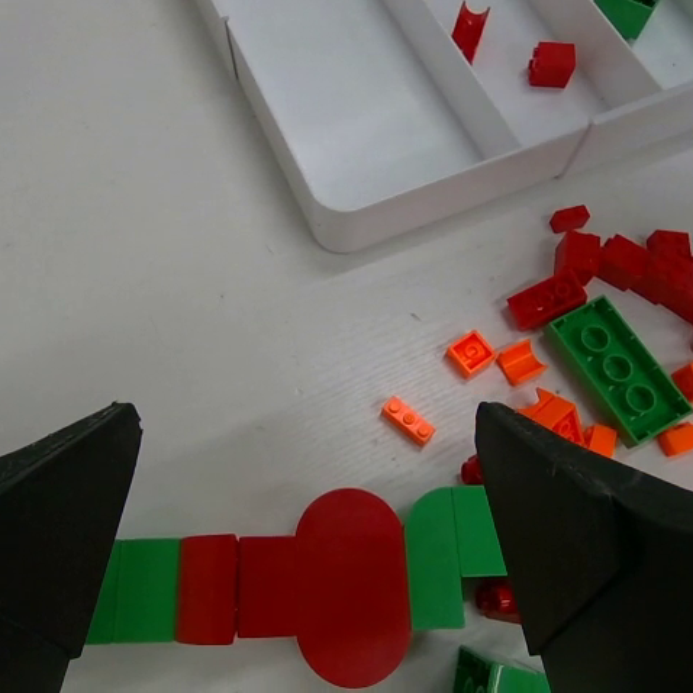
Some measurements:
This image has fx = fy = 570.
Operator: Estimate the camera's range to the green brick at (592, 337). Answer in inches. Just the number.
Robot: 10.2
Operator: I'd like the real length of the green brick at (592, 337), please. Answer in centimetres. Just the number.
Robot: 6.4
